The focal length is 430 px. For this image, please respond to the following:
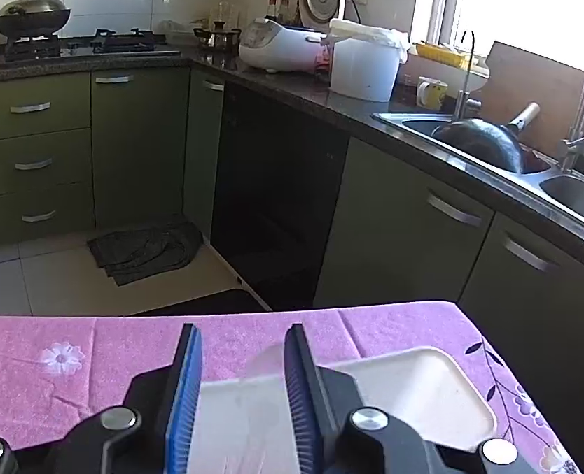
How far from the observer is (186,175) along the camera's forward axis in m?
1.787

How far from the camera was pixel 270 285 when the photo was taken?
4.631 ft

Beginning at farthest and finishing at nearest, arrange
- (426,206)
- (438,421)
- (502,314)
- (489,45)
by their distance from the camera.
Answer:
(489,45), (426,206), (502,314), (438,421)

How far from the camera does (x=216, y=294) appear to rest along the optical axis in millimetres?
1568

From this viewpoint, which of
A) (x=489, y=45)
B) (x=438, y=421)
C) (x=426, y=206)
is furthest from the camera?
(x=489, y=45)

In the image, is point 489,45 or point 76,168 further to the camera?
point 76,168

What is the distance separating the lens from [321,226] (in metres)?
1.144

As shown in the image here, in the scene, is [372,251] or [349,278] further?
[349,278]

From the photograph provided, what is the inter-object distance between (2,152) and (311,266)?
1.142m

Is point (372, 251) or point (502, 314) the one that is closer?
point (502, 314)

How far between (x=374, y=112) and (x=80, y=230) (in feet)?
4.090

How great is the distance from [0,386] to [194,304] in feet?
3.975

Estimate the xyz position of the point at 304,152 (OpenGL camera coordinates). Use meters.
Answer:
(0.034, 0.224, -1.126)

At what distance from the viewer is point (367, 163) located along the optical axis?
95.5 cm

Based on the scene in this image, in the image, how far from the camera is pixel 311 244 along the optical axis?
119.1 cm

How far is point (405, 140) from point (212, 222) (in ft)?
3.207

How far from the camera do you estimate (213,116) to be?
1.490 meters

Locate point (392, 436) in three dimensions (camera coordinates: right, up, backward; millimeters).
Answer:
(19, -37, -73)

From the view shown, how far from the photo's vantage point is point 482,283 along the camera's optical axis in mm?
766

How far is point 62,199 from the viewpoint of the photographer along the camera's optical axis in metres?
1.503

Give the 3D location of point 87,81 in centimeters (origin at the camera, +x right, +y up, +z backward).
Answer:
(-71.2, 55.8, -133.5)

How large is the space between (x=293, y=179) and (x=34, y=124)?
3.086ft

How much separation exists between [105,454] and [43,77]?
5.036ft
